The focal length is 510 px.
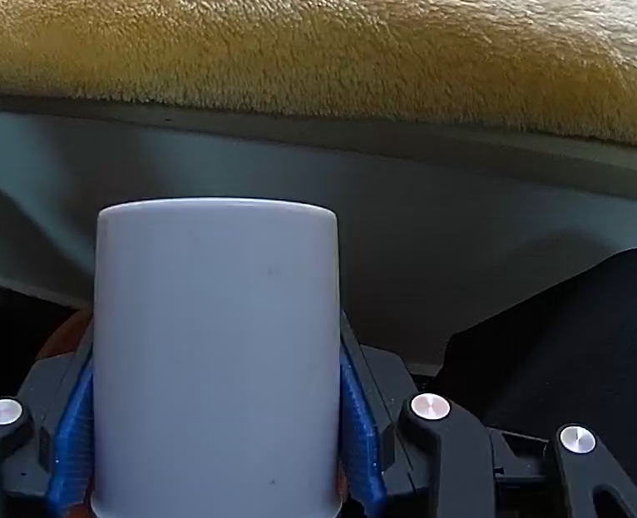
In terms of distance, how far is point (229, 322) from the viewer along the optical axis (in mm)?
80

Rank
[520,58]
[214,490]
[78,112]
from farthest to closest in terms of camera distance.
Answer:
[78,112] > [520,58] > [214,490]

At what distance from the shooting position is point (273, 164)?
264 mm

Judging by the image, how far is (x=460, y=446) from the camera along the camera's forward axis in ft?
0.26

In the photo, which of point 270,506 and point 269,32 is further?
point 269,32

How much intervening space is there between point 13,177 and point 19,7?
18.0cm

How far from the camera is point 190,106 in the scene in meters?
0.22

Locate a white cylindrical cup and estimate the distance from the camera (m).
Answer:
(214,361), 0.080 m

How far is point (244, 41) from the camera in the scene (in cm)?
17.9

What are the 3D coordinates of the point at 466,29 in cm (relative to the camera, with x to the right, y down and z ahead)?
(5.7, -8.1, 16.9)

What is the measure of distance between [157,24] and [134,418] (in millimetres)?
157

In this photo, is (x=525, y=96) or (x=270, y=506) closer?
(x=270, y=506)

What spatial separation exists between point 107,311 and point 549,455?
0.274 ft

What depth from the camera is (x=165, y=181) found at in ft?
0.96

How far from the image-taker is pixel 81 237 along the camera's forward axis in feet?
1.25

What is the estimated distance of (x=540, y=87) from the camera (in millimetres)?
176

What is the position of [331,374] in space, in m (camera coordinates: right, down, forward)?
(0.003, 0.021, 0.094)
